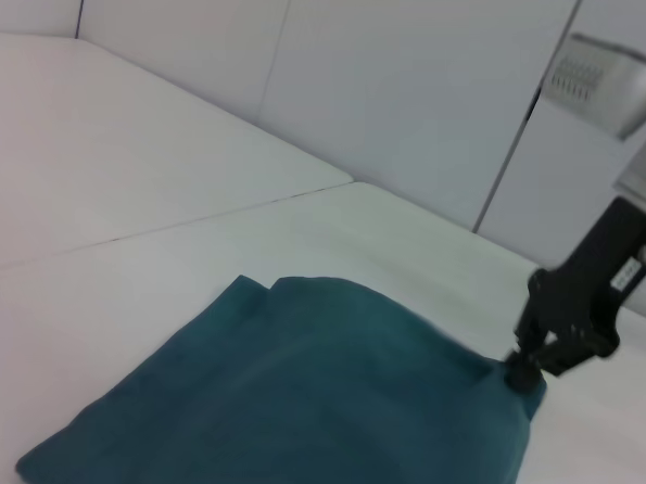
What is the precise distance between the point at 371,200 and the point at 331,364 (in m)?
0.419

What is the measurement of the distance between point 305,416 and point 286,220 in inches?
12.89

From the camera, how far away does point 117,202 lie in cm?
62.6

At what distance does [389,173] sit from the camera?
92.8cm

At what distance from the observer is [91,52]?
43.71 inches

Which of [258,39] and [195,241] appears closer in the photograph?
[195,241]

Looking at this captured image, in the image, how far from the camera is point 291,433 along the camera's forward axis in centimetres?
40.1

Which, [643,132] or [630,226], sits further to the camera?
[643,132]

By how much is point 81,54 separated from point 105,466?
2.935ft

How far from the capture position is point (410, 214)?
0.870 metres

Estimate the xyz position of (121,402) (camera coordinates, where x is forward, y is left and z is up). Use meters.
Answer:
(0.380, 0.115, -0.092)

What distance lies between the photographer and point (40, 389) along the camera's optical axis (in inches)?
14.71

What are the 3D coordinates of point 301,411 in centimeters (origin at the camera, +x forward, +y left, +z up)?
(42.1, 1.4, -10.8)

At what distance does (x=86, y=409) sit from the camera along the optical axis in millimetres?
367

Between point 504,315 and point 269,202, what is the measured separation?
0.925ft

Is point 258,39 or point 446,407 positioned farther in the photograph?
point 258,39

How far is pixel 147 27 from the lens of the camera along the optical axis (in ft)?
3.610

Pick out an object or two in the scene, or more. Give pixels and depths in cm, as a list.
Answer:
- blue shirt [299, 405]: 42.7 cm
